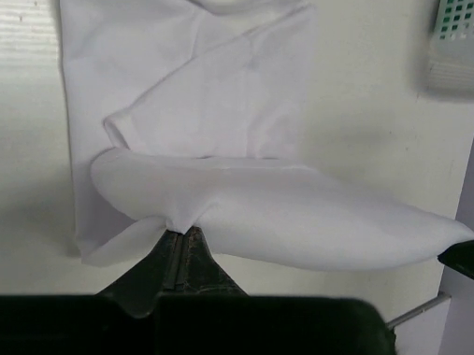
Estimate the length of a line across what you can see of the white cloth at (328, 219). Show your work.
Real span ≈ 24.8 cm
Opposite edges: (94, 179), (458, 242)
Span in pixels = sqrt((458 - 94)^2 + (242 - 179)^2) = 369 px
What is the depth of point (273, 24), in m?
0.340
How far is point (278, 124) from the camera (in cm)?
37.1
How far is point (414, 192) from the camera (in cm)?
55.2
